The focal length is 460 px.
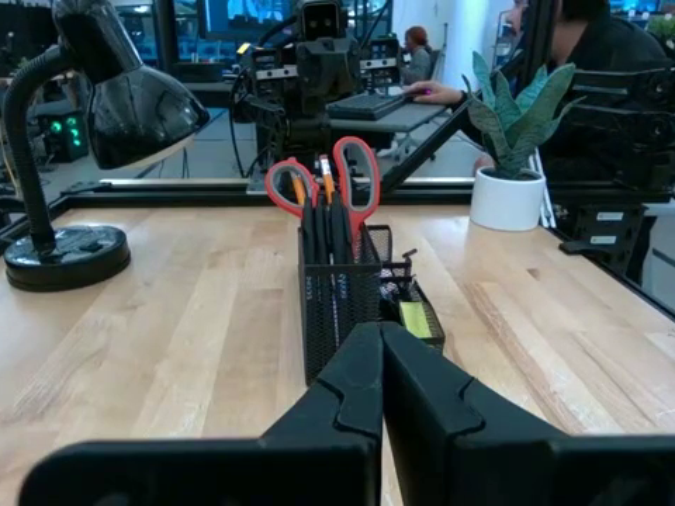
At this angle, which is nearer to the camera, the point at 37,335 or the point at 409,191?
the point at 37,335

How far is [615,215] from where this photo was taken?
2.567 feet

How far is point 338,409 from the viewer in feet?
0.213

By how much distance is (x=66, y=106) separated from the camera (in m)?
4.196

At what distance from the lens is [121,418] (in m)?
0.313

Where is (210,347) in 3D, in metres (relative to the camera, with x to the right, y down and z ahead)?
(-0.110, 0.082, 0.391)

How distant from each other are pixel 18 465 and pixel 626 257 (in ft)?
2.949

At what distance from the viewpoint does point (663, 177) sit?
2.526 feet

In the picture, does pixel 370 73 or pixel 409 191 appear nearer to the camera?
pixel 370 73

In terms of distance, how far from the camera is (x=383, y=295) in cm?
41.4

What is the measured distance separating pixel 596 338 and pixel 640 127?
513mm

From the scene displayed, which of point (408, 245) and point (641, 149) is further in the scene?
point (641, 149)

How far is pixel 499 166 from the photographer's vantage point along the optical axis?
0.663 metres

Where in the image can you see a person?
[589,44]

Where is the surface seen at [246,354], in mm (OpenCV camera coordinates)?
(-76, 86, 381)

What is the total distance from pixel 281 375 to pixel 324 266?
0.102 metres

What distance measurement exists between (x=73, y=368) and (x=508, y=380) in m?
0.346

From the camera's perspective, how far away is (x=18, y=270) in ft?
1.547
